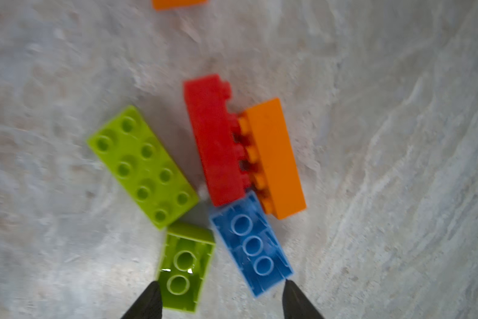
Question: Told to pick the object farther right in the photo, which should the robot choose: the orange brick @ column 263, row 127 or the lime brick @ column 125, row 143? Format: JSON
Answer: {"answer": "the orange brick"}

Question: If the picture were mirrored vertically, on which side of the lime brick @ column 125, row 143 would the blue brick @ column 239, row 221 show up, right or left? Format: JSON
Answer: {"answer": "right"}

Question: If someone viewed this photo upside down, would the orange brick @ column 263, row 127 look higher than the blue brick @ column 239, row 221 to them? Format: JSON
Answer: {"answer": "no"}

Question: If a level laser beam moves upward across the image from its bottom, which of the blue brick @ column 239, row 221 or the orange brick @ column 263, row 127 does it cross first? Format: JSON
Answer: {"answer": "the blue brick"}

